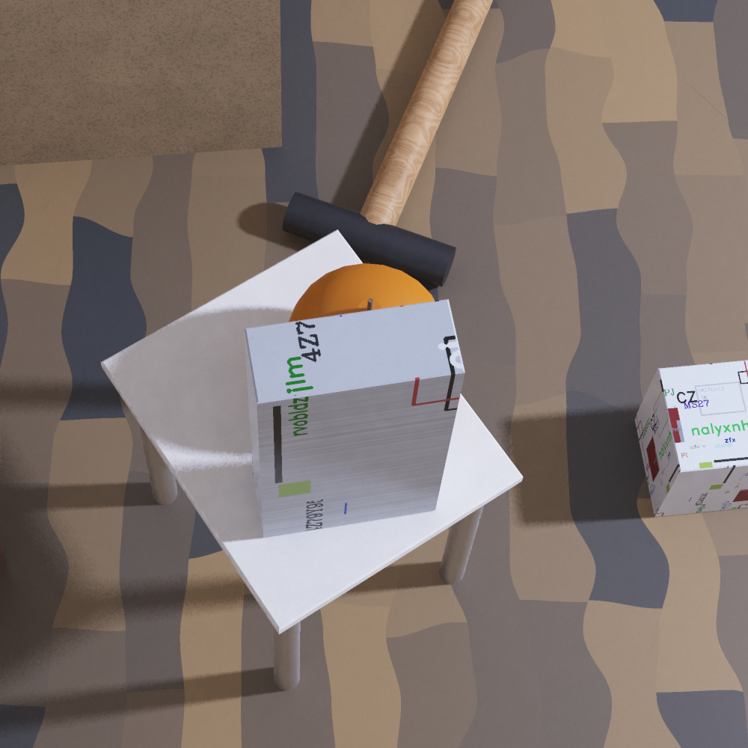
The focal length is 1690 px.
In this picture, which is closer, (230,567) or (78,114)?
(230,567)

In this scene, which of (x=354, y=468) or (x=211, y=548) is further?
(x=211, y=548)

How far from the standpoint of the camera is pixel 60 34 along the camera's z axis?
0.997 meters

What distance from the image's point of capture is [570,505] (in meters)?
1.033

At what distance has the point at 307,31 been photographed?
3.850ft

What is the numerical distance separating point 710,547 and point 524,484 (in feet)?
0.390

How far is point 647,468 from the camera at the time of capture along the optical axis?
103.8 centimetres

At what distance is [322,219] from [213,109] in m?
0.100

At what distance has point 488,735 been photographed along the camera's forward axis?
0.971 metres

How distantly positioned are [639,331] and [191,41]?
338mm

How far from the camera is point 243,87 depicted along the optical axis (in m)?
1.065

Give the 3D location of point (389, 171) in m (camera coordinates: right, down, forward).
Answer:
(0.010, -0.132, 1.099)

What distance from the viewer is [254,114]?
3.592ft

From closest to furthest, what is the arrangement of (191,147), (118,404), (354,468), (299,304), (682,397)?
(354,468) < (299,304) < (682,397) < (118,404) < (191,147)

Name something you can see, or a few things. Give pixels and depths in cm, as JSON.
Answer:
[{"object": "box", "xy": [351, 414], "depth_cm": 71.3}]

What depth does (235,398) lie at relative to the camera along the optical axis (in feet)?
2.835

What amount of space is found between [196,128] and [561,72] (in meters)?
0.259

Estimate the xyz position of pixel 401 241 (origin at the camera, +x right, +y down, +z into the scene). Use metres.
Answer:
(0.017, -0.084, 1.076)
